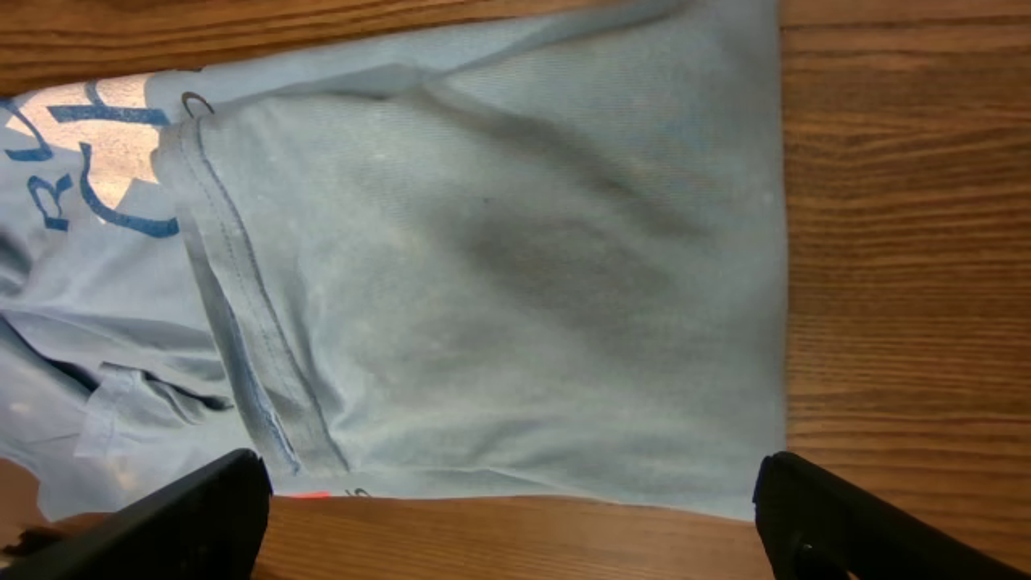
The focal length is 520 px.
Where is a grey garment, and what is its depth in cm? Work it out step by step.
Position in the image: (485, 231)
Opposite edges: (196, 270), (785, 258)
Apparent span = √((785 - 196)² + (270 - 258)²) = 589 px
Real span ≈ 23.4 cm
Depth = focal length · real span / apparent span = 520 · 23.4 / 589 = 20.7 cm
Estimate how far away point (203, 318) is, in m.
0.244
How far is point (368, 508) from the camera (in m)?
0.297
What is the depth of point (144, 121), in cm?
20.9
